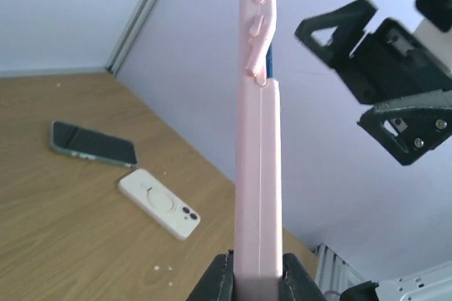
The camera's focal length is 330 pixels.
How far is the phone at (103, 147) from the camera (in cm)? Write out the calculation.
Physical span ≈ 14.8 cm
Endpoints: (50, 134), (136, 156)
Span in pixels = √((136 - 50)² + (156 - 134)²) = 89 px
Depth = focal length × physical span / span in pixels = 330 × 14.8 / 89 = 54.9 cm
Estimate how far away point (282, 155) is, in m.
0.812
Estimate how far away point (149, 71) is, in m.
0.850
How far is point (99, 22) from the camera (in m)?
0.726
